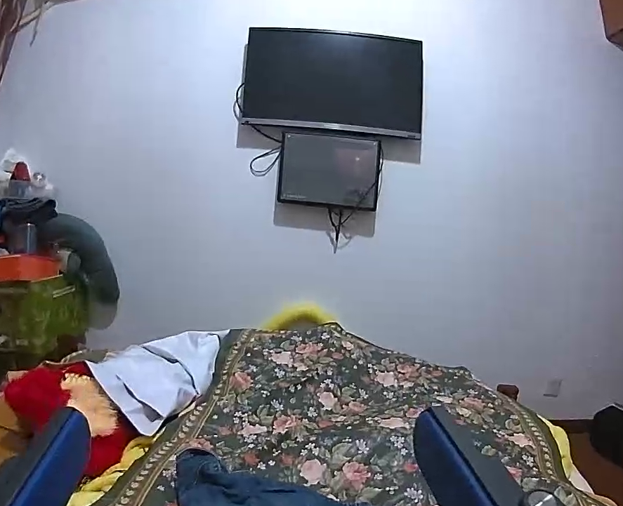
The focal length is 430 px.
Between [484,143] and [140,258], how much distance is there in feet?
5.255

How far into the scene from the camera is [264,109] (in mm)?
1697

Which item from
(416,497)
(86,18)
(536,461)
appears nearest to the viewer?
(416,497)

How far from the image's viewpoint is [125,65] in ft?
5.717

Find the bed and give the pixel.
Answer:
[390, 403]

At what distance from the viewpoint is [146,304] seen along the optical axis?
1840 mm

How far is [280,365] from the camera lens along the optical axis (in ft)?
3.170

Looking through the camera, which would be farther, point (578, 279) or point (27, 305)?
point (578, 279)

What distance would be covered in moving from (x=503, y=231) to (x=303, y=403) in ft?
4.351

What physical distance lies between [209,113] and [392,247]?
37.78 inches

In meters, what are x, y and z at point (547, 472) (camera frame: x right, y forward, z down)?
(0.441, 0.620, 0.375)

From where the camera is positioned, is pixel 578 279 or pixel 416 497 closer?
pixel 416 497

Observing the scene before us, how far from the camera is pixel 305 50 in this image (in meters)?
1.671

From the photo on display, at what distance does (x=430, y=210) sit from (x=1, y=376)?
6.444 ft

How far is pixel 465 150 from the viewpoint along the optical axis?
1749 millimetres

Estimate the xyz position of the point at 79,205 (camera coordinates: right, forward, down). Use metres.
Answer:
(-1.065, 1.796, -0.243)

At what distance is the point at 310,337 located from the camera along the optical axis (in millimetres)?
1094

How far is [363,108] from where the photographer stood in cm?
168.6
